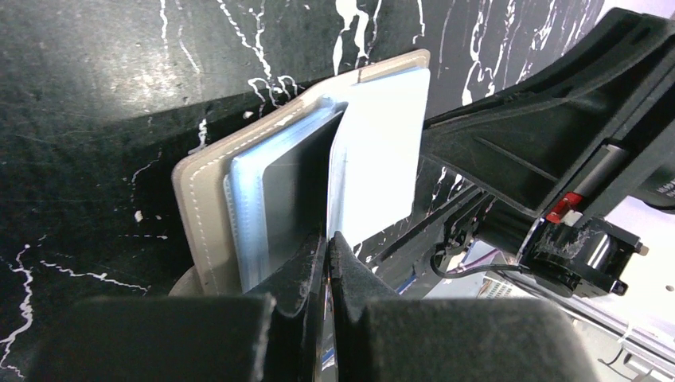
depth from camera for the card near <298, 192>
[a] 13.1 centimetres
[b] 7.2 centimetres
a
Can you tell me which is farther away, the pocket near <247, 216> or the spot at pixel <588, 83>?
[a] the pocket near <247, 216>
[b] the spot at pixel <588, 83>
b
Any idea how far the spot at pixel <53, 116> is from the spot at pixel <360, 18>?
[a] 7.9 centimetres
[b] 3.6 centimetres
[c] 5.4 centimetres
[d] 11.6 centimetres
d
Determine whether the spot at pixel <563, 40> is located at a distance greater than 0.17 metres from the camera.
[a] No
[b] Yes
b
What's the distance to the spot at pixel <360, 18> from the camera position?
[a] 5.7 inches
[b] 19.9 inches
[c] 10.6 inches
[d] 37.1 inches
a
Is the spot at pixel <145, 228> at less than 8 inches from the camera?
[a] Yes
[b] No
a
